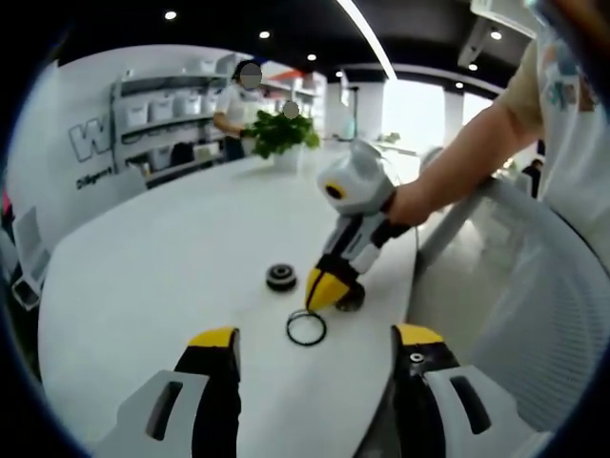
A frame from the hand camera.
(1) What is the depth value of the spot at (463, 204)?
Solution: 266 millimetres
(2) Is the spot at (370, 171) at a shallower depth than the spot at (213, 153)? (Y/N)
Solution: Y
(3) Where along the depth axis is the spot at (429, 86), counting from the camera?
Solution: 3393 millimetres
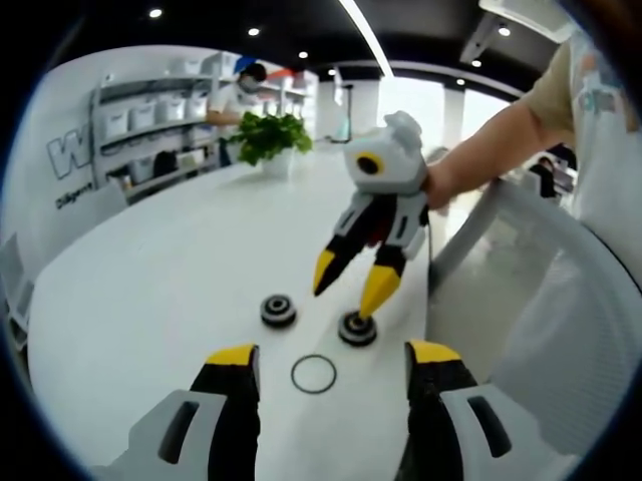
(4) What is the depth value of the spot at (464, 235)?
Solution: 283 millimetres
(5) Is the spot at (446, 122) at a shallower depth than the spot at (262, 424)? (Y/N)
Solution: N
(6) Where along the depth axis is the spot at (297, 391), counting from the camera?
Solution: 165 millimetres
